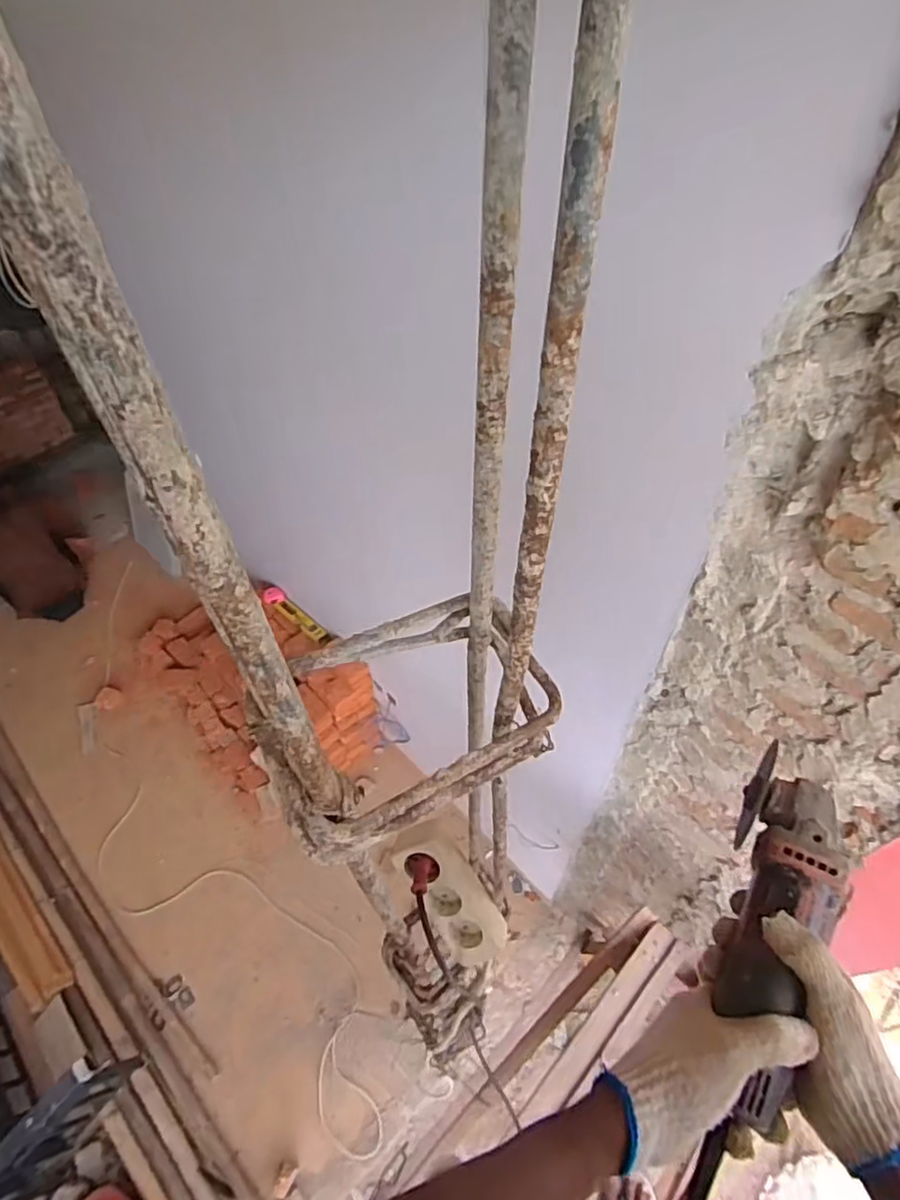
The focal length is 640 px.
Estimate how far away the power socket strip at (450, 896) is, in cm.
68.8
